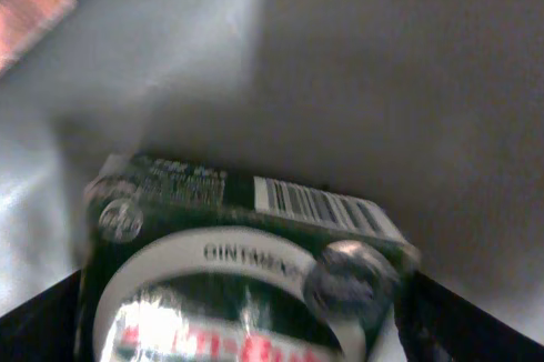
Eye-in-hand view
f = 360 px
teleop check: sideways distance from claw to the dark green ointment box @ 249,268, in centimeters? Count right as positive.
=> 0.2
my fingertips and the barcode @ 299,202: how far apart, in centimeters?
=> 3.5
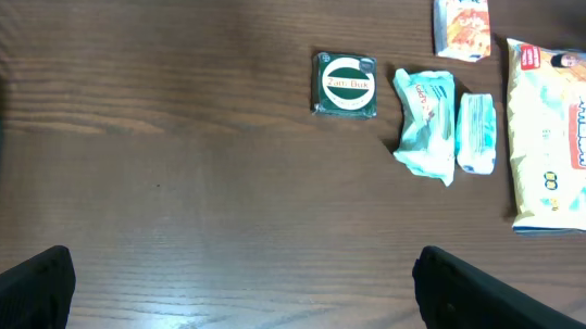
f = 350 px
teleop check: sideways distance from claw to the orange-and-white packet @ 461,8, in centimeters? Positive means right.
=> 24.8
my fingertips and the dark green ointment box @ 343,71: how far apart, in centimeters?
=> 31.4
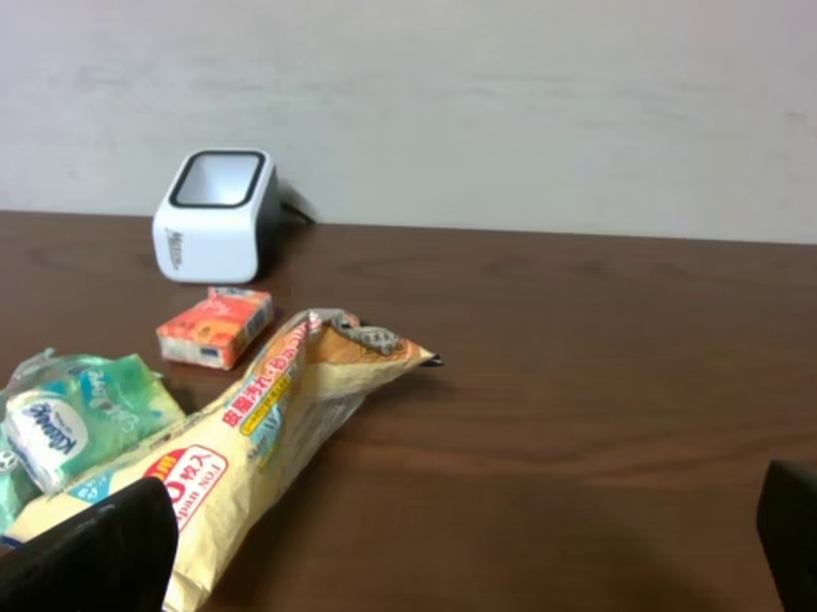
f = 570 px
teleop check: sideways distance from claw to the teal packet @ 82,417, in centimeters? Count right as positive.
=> -18.8
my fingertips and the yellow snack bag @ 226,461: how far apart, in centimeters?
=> 16.9
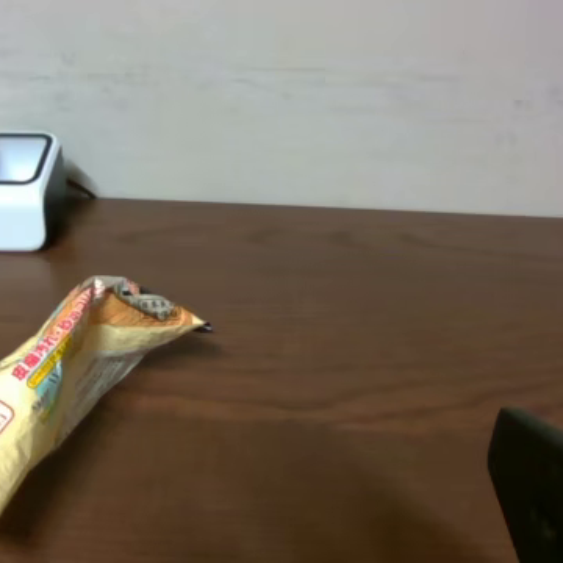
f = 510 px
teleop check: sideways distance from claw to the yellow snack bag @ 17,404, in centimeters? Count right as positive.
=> -9.4
